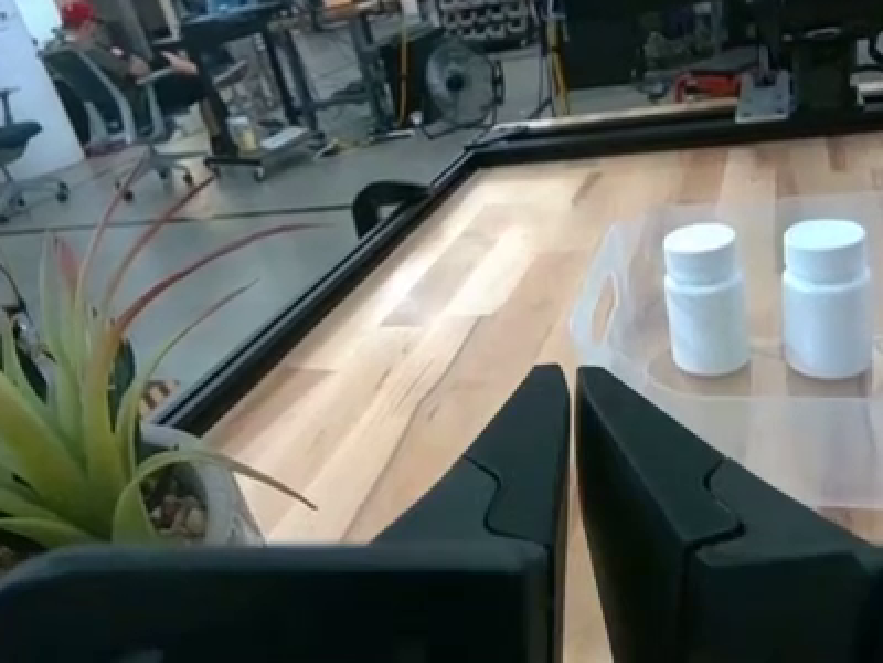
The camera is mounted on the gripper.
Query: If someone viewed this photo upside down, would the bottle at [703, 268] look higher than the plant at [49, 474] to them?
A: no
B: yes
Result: A
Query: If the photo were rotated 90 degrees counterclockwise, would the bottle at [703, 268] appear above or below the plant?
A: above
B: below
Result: A
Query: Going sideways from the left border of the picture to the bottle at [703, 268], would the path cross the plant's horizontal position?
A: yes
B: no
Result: A
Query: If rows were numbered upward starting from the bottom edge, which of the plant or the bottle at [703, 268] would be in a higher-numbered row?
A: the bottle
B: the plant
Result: A
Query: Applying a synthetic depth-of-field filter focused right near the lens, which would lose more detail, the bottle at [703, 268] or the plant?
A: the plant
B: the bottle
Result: B
